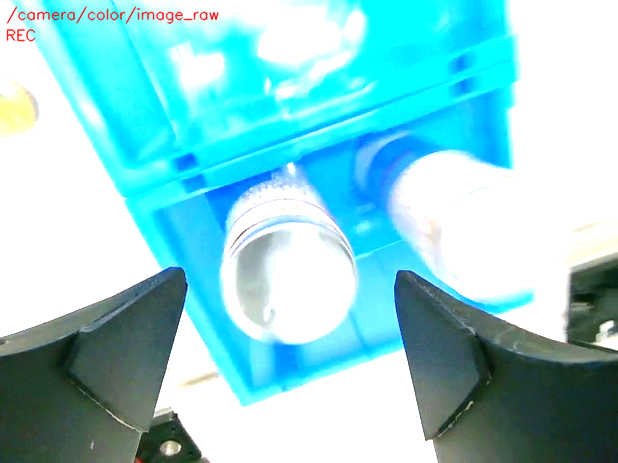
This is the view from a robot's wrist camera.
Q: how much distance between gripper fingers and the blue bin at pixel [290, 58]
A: around 0.182 m
